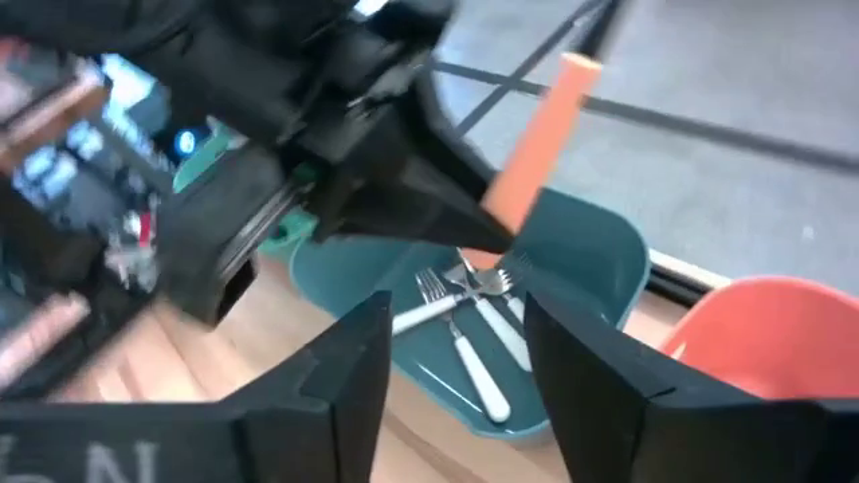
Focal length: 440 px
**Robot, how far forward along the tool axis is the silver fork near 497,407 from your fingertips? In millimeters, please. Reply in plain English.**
The axial distance from the jaws to the silver fork near 497,407 is 204 mm.

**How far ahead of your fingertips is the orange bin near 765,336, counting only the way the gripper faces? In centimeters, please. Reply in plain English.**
In the gripper's forward direction, the gap from the tips to the orange bin near 765,336 measures 15.2 cm.

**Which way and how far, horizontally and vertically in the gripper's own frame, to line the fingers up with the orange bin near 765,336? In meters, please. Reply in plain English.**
To line the gripper up with the orange bin near 765,336 in its own frame, it should move 0.213 m right and 0.105 m down.

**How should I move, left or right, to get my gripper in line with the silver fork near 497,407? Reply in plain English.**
With respect to the fingers, the silver fork near 497,407 is located on the right.

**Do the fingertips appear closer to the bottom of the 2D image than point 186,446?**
No.

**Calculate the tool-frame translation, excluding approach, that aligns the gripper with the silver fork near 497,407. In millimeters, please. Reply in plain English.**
Aligning the claw with the silver fork near 497,407 in the gripper's frame takes 48 mm right and 208 mm down.

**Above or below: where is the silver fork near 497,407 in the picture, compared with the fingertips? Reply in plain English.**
The silver fork near 497,407 appears below the fingertips in the picture.

